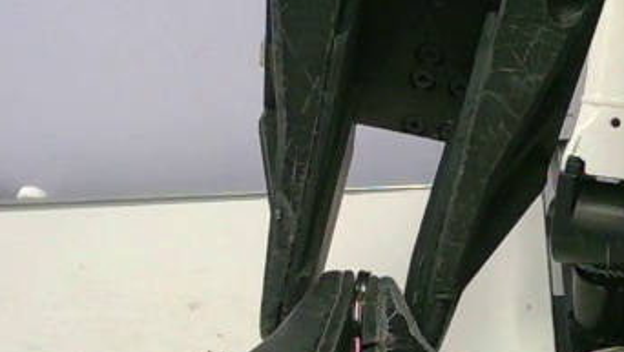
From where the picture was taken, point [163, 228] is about 86.5 cm away.
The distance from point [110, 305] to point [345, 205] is 25.7 cm.
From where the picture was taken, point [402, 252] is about 75.0 cm away.
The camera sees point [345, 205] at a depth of 84.4 cm.
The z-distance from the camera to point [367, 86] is 19.2 cm.
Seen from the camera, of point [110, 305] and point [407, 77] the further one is point [110, 305].
